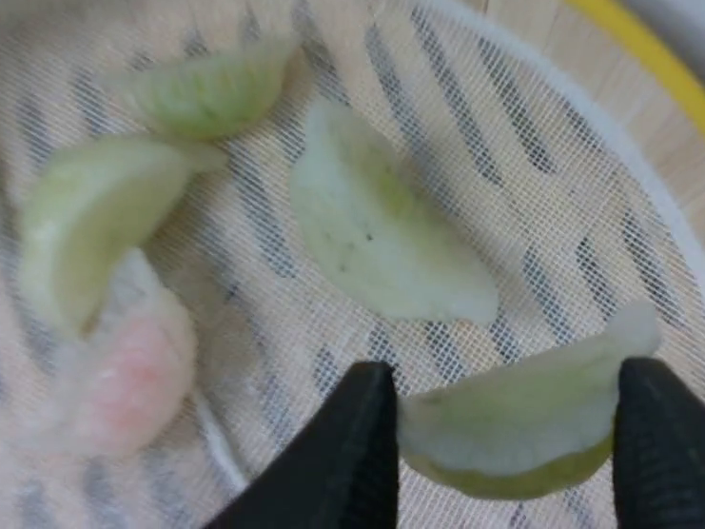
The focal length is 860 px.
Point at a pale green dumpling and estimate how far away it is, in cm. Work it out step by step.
Location: (392, 254)
Edge pixels: (305, 144), (445, 320)
Size in the image = sqrt((445 - 305)**2 + (320 - 144)**2) = 225 px
Actual size ~ 5.0 cm
Depth = focal length * actual size / size in the image = 860 * 5.0 / 225 = 19.1 cm
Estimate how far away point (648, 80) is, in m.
0.190
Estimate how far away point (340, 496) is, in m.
0.077
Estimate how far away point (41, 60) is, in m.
0.210
